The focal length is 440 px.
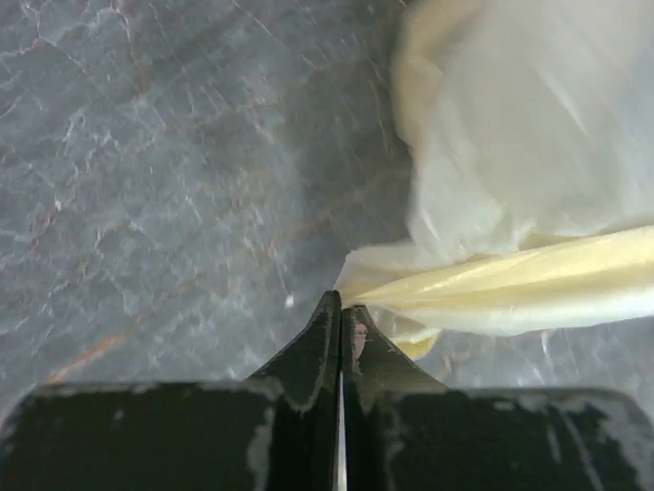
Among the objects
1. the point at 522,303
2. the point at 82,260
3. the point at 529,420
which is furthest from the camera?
the point at 82,260

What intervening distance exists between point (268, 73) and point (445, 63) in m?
0.07

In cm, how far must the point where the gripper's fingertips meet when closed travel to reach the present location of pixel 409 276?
4.3

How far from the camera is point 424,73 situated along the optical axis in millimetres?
179

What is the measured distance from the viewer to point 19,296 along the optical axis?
0.661 ft

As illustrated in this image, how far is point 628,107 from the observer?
0.18 m

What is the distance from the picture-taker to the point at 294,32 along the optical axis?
176 mm

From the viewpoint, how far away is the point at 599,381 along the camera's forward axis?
0.21m

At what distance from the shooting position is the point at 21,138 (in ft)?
0.61

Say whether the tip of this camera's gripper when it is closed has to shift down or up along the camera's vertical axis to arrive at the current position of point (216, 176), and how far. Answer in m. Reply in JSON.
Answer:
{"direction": "up", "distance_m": 0.048}

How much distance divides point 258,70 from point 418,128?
7.0cm

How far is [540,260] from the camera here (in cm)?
17.5

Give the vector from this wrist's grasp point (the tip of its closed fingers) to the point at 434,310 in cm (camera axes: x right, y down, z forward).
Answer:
(3.7, 0.6, 2.2)

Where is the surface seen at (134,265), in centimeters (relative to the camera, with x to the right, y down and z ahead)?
(-8.5, 0.9, 19.8)

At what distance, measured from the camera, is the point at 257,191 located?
7.51 inches

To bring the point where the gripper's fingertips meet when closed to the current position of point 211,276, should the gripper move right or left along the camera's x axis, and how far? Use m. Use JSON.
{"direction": "left", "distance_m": 0.057}

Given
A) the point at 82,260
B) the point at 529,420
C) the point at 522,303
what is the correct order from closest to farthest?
1. the point at 529,420
2. the point at 522,303
3. the point at 82,260

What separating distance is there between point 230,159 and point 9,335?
13.0 cm

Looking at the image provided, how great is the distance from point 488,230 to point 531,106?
5.4 cm

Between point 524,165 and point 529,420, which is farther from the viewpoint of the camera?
point 524,165

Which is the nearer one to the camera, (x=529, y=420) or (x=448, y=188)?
(x=529, y=420)

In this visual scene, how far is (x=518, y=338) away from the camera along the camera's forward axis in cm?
20.6

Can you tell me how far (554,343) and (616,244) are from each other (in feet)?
0.19

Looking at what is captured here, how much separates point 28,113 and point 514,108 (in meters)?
0.20

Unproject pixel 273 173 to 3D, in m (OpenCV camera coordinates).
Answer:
(-0.022, -0.031, 0.189)

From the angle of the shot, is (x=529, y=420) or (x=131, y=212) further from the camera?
(x=131, y=212)

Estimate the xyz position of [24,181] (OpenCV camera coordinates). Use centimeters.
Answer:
(-12.7, -2.7, 19.0)
